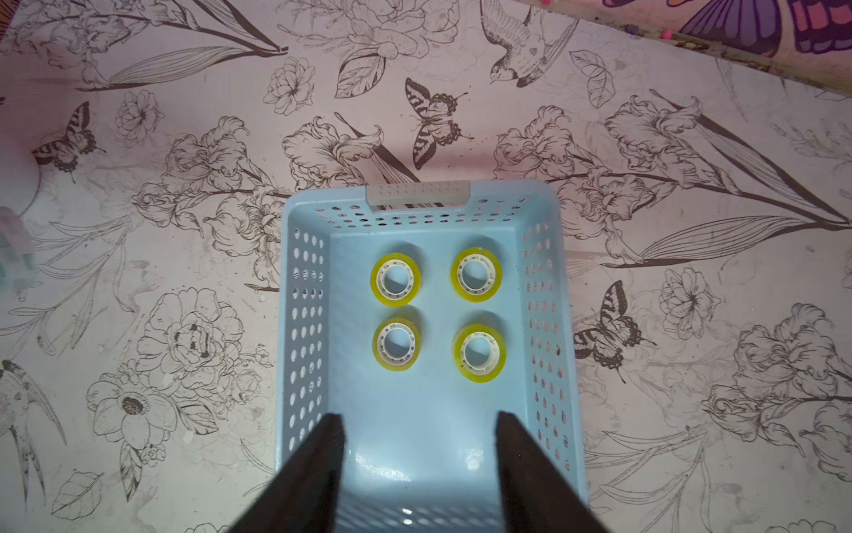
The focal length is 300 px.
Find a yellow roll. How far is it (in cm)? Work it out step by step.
Position in the image: (483, 372)
Edge pixels: (452, 353), (505, 353)
Apparent span = 505 - 452 = 53 px
Physical span ≈ 4.8 cm
Distance = focal length · physical span / apparent span = 300 · 4.8 / 53 = 27.2 cm
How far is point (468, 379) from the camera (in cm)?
28.9
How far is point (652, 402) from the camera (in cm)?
28.1
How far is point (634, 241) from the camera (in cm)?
29.9
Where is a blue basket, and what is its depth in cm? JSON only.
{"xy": [418, 415], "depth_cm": 28.7}
